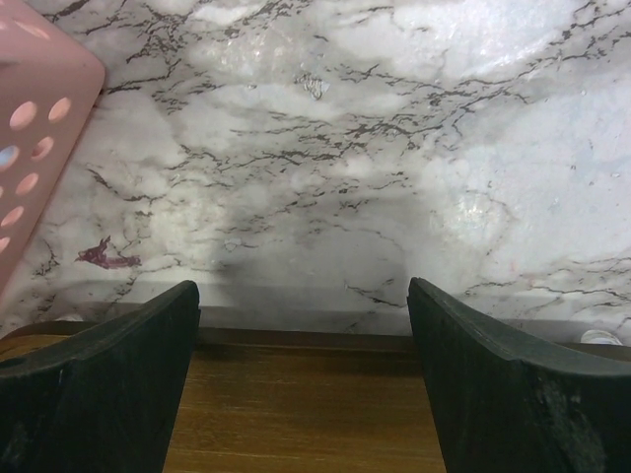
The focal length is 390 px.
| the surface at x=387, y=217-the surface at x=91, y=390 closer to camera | The surface at x=91, y=390 |
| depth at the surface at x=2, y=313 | 17.8 cm |
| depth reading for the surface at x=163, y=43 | 13.2 cm |
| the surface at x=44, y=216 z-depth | 15.9 cm |
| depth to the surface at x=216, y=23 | 12.9 cm |
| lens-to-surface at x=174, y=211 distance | 15.4 cm |
